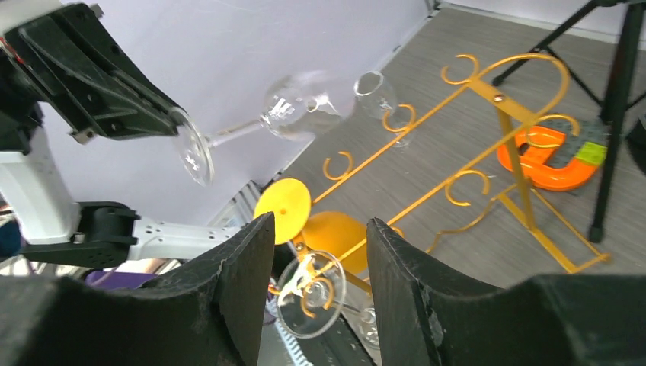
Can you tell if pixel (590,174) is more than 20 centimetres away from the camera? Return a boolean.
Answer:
True
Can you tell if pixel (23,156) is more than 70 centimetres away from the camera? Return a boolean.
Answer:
False
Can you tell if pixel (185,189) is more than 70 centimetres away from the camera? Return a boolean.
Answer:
True
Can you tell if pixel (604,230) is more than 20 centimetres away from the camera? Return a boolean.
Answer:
True
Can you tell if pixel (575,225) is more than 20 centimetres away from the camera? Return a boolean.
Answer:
True
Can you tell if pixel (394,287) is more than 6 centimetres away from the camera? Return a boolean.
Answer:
True
